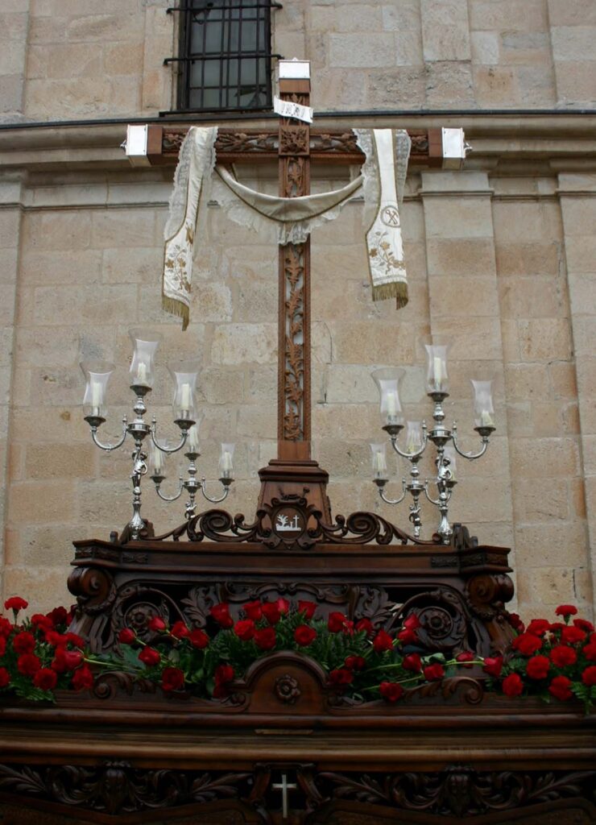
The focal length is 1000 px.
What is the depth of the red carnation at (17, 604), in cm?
413.7
